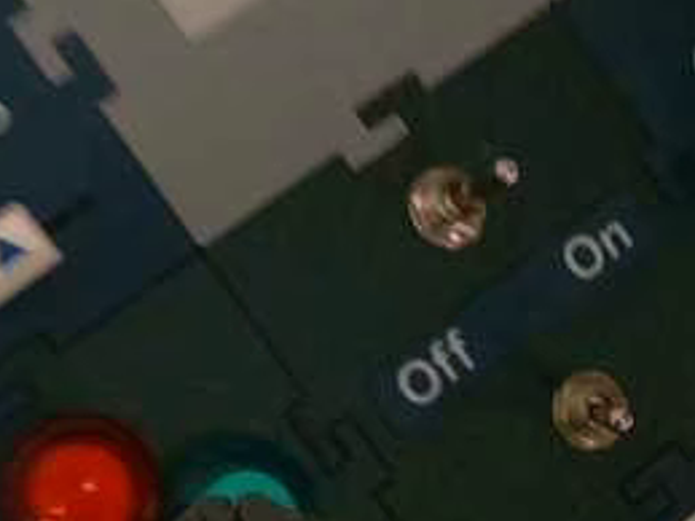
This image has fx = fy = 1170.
1. Tell me how far into the scene the point at 567,449 sits, measured from the camera.
Close to 10.2 inches.
2. What's the straight distance from the point at 631,202 over to the point at 578,476?
I'd say 2.4 inches.
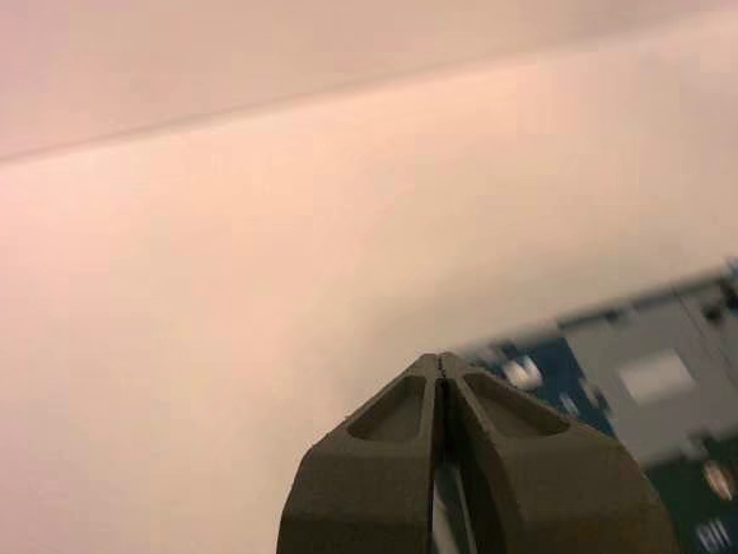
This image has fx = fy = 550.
3. Tell me how far into the scene the point at 606,397 sits, measured from the camera.
Close to 13.9 inches.
4. What's the straight distance from the point at 136,358 over to the point at 134,347?
I'd say 0.4 inches.
